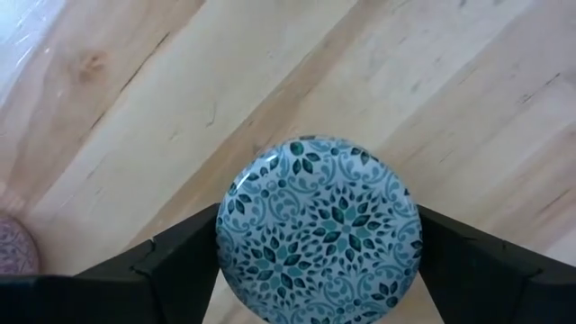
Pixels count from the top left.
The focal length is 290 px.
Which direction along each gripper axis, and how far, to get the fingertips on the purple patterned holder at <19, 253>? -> 0.130 metres left, then 0.025 metres down, then 0.010 metres forward
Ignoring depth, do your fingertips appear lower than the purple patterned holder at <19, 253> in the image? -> no
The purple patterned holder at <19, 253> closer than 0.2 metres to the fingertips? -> yes
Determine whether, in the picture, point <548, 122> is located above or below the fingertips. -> above
